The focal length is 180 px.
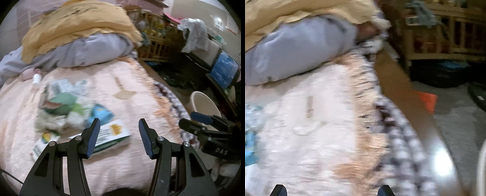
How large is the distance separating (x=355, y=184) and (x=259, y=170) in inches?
5.14

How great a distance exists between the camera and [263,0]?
39.2 centimetres

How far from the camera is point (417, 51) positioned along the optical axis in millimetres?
1005

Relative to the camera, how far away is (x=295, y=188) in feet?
0.60

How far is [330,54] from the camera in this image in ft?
1.42

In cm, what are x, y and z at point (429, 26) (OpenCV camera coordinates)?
(35.9, -40.3, 87.0)

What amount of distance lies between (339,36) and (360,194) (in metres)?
0.36

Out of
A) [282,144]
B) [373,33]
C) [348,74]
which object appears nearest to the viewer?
[282,144]

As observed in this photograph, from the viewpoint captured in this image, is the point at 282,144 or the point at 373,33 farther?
the point at 373,33

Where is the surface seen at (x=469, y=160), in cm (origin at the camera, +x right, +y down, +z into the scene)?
(50.0, 24.6, 68.4)

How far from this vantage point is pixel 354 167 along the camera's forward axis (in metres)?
0.20

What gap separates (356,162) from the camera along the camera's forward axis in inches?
8.13

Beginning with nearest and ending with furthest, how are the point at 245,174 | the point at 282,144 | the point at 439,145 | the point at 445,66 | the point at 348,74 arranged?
the point at 245,174, the point at 439,145, the point at 282,144, the point at 348,74, the point at 445,66

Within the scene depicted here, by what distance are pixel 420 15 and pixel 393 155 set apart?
854 millimetres

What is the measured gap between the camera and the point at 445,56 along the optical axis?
3.312 ft

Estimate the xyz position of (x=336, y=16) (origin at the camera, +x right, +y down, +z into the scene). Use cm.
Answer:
(-6.0, -20.5, 40.2)

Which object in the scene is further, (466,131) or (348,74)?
(466,131)

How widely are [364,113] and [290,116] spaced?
0.15 m

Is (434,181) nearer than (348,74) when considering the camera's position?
Yes

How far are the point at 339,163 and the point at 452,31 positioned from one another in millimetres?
1030

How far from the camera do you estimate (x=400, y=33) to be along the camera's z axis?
988mm

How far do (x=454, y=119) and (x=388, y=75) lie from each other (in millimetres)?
689

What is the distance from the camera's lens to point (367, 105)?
29.2cm
